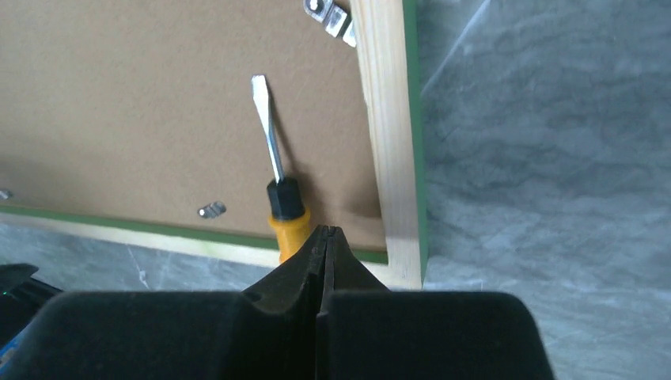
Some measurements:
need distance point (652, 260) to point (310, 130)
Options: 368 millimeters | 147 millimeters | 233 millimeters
147 millimeters
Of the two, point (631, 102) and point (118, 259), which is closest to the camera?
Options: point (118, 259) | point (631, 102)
point (631, 102)
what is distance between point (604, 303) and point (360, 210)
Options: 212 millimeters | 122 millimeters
122 millimeters
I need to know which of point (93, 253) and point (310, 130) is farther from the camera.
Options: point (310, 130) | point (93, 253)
point (93, 253)
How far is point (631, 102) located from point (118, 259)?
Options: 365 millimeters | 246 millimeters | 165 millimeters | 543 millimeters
365 millimeters
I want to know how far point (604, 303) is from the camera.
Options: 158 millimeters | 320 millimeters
158 millimeters
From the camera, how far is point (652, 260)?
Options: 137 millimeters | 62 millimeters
137 millimeters
